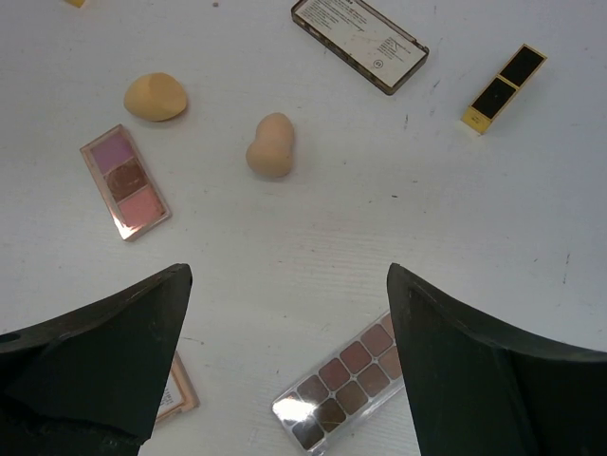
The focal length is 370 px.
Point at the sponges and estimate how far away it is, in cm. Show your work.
Pixel: (272, 144)
Edges: (270, 114), (270, 178)
Span in pixels = 178 − 114 = 64 px
Actual span ≈ 5.3 cm
Depth = focal length × actual span / span in pixels = 370 × 5.3 / 64 = 30.6 cm
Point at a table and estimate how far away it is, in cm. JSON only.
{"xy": [313, 257], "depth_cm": 31.0}
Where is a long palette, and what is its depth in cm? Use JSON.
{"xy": [346, 381], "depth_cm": 28.3}
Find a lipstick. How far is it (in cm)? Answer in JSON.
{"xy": [503, 87], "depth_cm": 29.9}
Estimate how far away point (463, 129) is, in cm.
31.8
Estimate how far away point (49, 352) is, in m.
0.068
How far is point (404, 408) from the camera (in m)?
0.277
